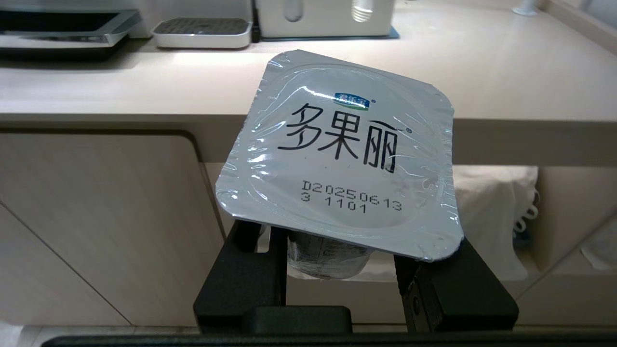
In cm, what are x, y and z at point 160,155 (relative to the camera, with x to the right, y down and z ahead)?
(-24.0, -3.1, 50.3)

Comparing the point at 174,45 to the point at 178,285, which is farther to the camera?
the point at 178,285

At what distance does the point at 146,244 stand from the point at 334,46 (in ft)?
1.915

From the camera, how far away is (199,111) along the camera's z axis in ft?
1.509

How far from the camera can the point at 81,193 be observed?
22.47 inches

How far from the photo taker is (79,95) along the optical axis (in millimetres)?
491

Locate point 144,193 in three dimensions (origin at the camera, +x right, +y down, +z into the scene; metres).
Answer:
(-0.300, 0.034, 0.569)

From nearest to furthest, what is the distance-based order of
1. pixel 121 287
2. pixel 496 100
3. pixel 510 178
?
pixel 496 100 < pixel 510 178 < pixel 121 287

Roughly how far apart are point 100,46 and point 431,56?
0.594 meters

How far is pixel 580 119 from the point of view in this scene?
1.505ft

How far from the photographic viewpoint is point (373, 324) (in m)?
1.070

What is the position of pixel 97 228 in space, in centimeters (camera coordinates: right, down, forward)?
(-44.4, 11.3, 65.0)

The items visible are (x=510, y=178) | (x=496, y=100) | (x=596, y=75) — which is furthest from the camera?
(x=510, y=178)

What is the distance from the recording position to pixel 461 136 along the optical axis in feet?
1.575

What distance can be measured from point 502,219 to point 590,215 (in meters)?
0.166

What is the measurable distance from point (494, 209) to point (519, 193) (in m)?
0.072

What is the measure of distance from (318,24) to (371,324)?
94.1 centimetres

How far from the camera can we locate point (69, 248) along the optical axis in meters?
0.707

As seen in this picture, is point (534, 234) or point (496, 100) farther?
point (534, 234)

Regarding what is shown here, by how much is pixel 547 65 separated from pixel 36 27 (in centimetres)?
92.5

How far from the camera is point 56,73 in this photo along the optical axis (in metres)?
0.539

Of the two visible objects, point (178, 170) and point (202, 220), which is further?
point (202, 220)

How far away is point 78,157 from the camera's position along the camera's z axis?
509mm
